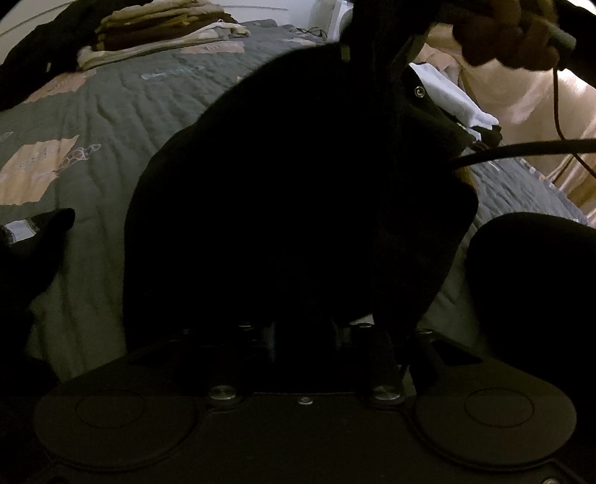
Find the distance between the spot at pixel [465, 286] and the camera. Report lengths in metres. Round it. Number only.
0.28
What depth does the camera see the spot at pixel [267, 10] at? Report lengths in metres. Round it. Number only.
1.17
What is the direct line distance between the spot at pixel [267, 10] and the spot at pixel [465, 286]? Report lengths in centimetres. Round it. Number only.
171
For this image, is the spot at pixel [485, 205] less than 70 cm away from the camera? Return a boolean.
true
